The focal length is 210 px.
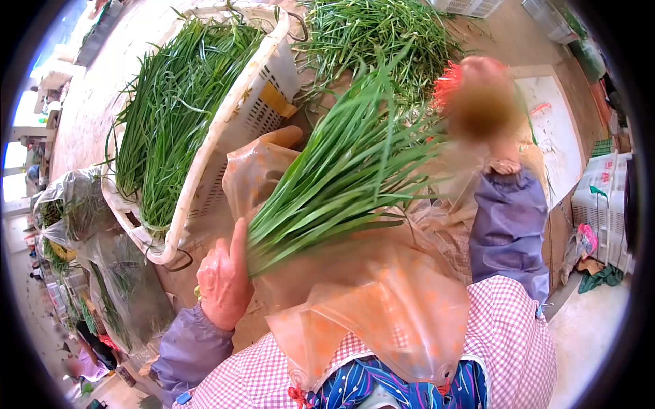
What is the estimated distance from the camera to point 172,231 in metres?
0.370

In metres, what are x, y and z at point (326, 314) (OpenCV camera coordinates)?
(0.004, 0.094, 0.165)

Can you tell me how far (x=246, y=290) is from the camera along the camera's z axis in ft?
0.851

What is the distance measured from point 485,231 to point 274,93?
1.830 feet

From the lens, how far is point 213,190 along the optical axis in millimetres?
478

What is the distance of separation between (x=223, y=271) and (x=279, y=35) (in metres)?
0.435

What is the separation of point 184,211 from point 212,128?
0.179m

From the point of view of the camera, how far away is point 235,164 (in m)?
0.290

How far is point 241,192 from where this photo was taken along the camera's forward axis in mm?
291

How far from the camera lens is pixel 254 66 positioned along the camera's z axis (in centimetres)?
31.9

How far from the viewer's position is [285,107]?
1.987 feet

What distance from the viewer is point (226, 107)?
33.2cm

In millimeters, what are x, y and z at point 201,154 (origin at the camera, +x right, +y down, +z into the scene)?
(-230, -101, 344)

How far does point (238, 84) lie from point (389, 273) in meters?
0.399

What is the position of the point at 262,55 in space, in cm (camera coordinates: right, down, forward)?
(-11.5, -29.3, 31.6)

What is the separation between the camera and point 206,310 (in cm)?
23.1
